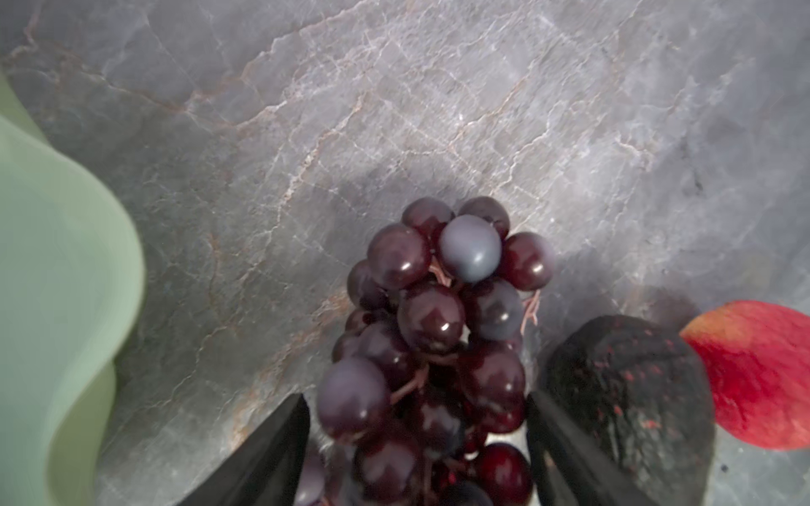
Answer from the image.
the larger avocado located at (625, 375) left-right offset relative to the gripper (centimetres; positive means right)	7
fingertip offset to the small red apple (centimetres; positive means right and down and forward)	[13, -1, 1]
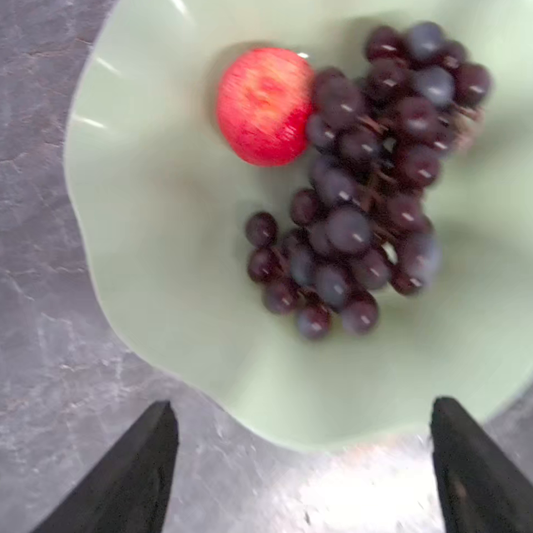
fingertip offset to the small red apple (centimetres; positive means right and down and forward)	[-1, -5, 11]
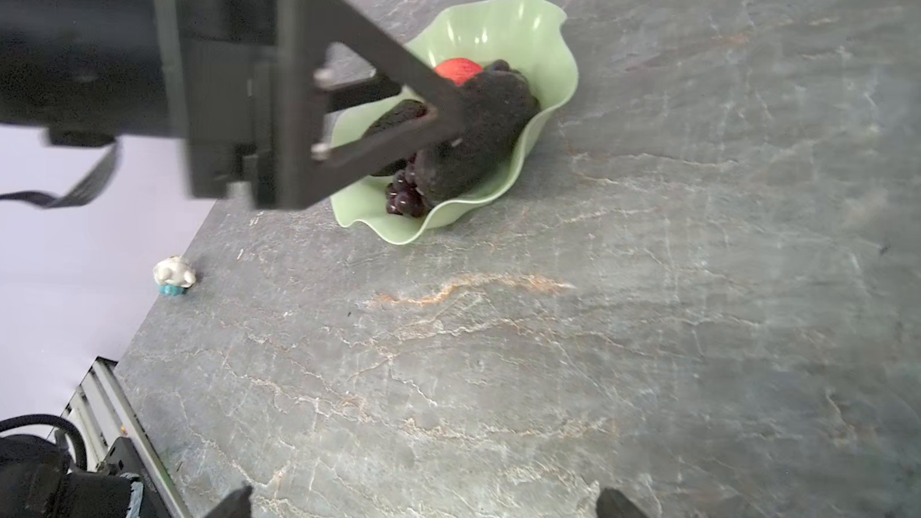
fingertip offset to the bowl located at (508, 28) (centimetres; positive means right and down and forward)	[8, -12, 32]
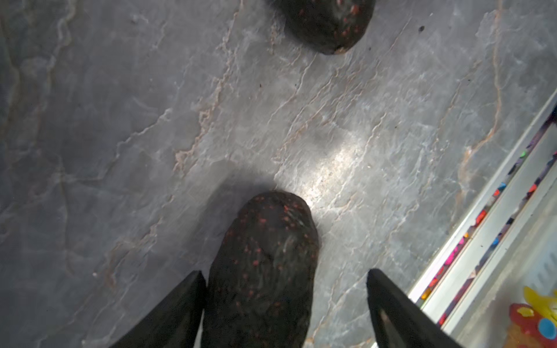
fingertip offset to the larger avocado located at (327, 23) (centimetres; use signs: + is right and down and forward)	[2, -10, 4]
